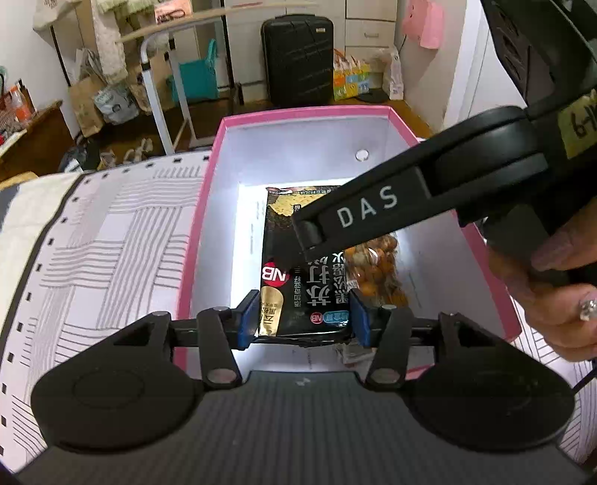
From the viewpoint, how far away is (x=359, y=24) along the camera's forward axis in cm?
130.9

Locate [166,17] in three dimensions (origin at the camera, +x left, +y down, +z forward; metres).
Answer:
(0.439, -0.695, 0.631)

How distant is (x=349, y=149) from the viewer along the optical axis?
34.9 cm

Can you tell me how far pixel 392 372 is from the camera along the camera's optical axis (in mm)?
61

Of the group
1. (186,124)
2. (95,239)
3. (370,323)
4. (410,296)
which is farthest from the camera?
(186,124)

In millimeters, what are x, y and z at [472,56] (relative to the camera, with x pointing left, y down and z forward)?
(-795, -804, 921)

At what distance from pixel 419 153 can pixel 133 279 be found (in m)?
0.32

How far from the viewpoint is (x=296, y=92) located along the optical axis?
4.562ft

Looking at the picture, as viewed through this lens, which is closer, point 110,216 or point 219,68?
point 110,216

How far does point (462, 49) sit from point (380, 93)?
0.73 metres

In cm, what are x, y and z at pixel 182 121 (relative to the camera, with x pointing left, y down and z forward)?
(55.1, -50.4, 114.5)

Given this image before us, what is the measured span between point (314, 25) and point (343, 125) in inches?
46.08

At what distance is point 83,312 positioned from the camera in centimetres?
24.7

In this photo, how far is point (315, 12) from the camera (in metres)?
1.21

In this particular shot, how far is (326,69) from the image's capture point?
1.31 metres

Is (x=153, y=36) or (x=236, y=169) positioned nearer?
(x=236, y=169)

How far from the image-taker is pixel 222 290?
0.814 feet

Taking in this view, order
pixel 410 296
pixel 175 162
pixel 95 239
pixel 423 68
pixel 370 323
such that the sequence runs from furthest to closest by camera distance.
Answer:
1. pixel 423 68
2. pixel 175 162
3. pixel 95 239
4. pixel 410 296
5. pixel 370 323

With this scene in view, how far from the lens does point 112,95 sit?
42.17 inches

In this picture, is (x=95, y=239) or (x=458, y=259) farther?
(x=95, y=239)

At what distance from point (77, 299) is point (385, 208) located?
37.1 cm

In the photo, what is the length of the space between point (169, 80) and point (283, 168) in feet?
3.79

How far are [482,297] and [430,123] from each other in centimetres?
145.9
